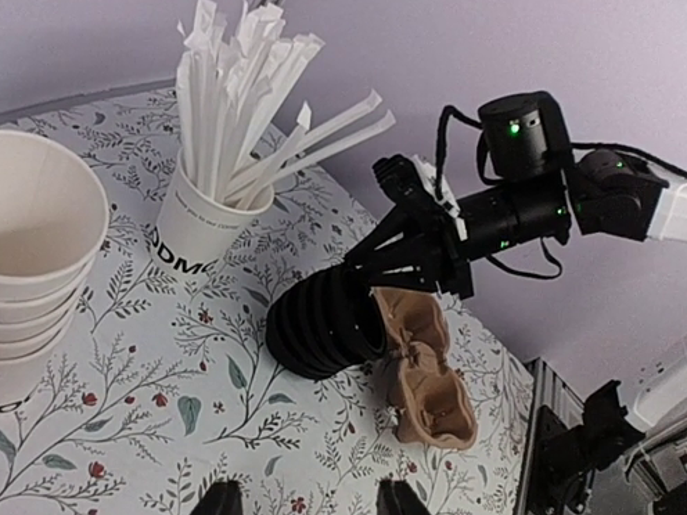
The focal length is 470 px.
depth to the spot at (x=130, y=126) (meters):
0.506
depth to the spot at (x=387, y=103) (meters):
0.694
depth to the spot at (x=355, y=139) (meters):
0.371
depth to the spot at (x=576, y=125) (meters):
0.600
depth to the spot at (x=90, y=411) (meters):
0.288
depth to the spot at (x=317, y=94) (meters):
0.729
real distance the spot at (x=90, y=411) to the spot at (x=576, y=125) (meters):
0.668
